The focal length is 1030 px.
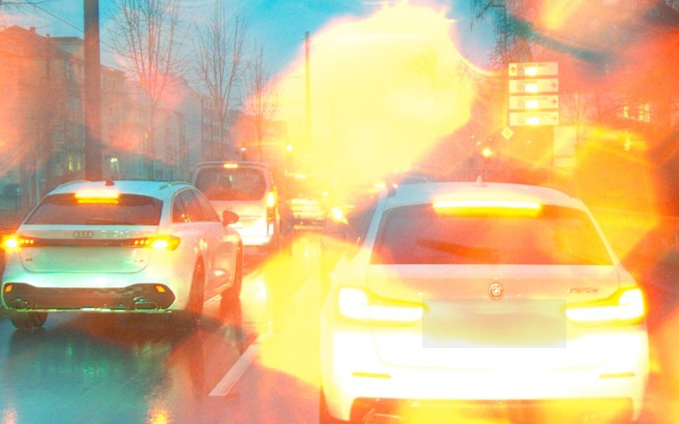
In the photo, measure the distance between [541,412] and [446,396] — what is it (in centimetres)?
48

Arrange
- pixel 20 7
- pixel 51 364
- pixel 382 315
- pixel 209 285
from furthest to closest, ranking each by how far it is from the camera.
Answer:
1. pixel 20 7
2. pixel 209 285
3. pixel 51 364
4. pixel 382 315

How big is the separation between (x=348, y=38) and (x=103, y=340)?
480cm

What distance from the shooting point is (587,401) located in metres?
4.99

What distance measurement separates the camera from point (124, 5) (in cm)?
2527

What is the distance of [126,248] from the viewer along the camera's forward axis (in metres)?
9.81

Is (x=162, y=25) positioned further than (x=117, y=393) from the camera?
Yes

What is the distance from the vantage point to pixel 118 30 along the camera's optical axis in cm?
2523

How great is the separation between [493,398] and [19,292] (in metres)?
5.97

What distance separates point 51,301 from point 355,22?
4.94 m

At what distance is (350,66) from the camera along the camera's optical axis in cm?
631

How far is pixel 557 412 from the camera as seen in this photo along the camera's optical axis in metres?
5.11

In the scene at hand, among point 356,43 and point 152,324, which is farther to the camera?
point 152,324

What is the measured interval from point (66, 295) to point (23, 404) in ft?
3.32

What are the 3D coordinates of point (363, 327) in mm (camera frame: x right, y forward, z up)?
(122, 5166, -551)

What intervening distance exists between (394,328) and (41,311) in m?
5.52

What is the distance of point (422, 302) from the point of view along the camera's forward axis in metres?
5.16

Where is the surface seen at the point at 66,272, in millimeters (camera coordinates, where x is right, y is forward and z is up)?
(-2502, 9764, -525)

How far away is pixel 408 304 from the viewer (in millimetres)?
5162

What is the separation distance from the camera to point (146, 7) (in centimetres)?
2568

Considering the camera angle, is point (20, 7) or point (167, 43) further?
point (167, 43)

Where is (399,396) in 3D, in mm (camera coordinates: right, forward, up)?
(298, 5100, -865)

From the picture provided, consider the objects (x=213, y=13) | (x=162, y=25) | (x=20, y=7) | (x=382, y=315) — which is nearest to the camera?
(x=382, y=315)
